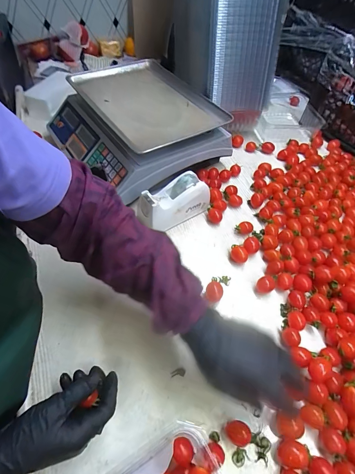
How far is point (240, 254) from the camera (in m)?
0.468
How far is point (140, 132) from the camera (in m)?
0.560
